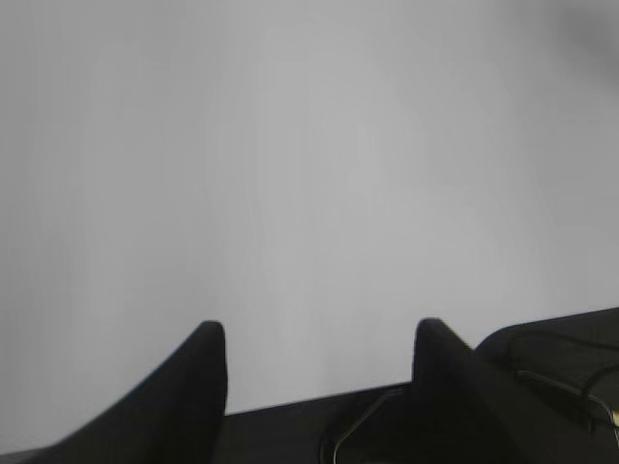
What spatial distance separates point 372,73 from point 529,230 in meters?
0.183

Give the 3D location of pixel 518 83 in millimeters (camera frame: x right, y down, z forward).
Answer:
(177, -113, 407)

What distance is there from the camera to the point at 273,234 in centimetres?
37.8

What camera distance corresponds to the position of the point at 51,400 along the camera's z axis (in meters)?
0.348

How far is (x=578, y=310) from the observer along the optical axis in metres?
0.353

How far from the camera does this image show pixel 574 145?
39.1 cm

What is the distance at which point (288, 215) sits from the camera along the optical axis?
0.383m

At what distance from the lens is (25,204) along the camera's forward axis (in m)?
0.394

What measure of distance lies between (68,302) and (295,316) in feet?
0.576

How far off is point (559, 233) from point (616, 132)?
10.2 centimetres

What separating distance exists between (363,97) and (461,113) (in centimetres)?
8.4

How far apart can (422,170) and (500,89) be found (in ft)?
0.329

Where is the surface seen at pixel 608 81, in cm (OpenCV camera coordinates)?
(25.2, -11.4, 40.5)

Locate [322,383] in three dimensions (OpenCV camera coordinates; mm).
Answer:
(9, 121, 344)

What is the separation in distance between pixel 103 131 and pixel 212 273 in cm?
15.9

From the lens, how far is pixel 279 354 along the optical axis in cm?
35.1

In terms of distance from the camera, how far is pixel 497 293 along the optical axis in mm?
358

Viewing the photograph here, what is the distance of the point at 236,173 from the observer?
1.294 ft
